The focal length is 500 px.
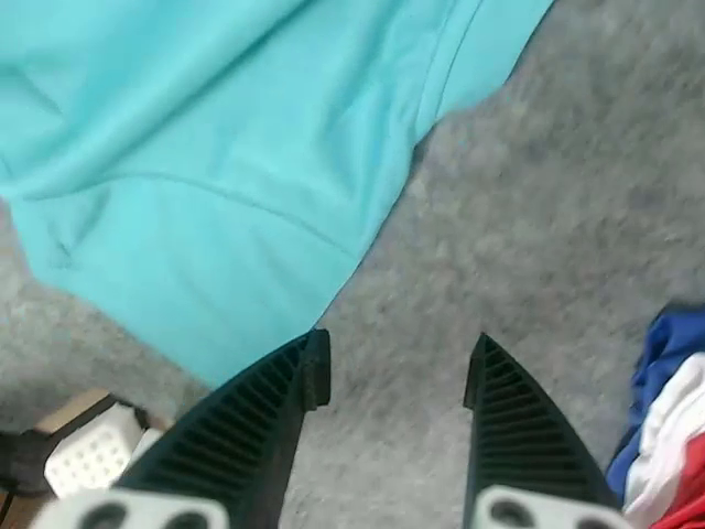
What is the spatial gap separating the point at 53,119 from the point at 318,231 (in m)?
0.110

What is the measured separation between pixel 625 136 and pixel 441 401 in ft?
0.464

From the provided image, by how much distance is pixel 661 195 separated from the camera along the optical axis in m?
0.192

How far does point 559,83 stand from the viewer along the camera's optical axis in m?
0.176

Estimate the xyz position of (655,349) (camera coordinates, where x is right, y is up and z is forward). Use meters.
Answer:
(0.129, -0.037, 0.219)

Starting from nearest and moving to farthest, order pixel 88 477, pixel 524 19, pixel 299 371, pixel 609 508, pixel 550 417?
pixel 609 508, pixel 550 417, pixel 299 371, pixel 524 19, pixel 88 477

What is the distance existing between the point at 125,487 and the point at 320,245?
0.140m

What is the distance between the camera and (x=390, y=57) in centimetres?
17.5

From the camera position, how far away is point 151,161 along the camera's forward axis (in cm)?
19.6

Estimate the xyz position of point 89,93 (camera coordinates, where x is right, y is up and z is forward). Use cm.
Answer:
(-10.2, 6.4, 18.7)

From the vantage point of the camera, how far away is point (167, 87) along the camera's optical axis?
0.184 metres

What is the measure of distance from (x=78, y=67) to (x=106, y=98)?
0.014 metres

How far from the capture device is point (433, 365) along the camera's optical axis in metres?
0.234

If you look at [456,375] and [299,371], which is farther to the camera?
[456,375]

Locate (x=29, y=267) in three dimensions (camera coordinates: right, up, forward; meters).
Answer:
(-0.148, -0.001, 0.221)

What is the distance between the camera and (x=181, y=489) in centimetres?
7.9

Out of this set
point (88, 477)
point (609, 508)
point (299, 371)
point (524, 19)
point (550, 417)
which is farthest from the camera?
point (88, 477)

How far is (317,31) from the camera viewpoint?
0.173 meters

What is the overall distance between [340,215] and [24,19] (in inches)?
5.26

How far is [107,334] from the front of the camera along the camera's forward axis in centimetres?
23.6

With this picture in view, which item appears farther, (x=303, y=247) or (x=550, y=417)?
(x=303, y=247)

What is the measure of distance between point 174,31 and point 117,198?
71 mm

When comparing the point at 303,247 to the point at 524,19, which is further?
the point at 303,247
